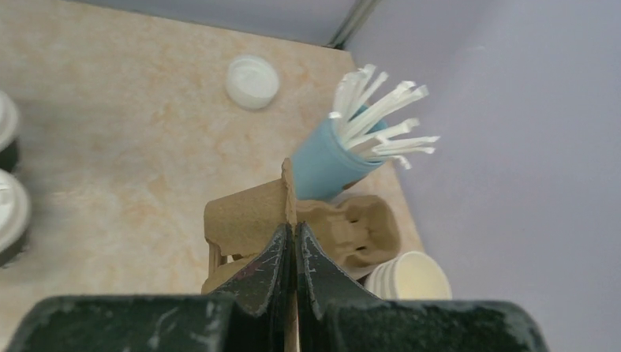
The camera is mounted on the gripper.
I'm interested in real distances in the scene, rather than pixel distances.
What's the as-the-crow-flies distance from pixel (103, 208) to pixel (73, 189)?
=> about 4.3 cm
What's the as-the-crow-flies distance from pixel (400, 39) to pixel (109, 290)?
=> about 66.8 cm
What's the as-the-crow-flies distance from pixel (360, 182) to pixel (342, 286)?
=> about 58.3 cm
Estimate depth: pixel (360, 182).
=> about 65.7 cm
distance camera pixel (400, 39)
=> about 70.6 cm
